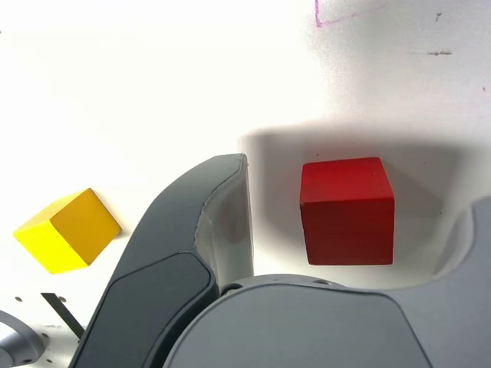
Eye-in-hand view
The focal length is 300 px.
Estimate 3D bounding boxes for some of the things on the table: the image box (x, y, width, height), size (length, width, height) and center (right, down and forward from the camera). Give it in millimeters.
1. red cube: [300, 158, 95, 107]; [40, 37, 41]; [51, 12, 155] mm

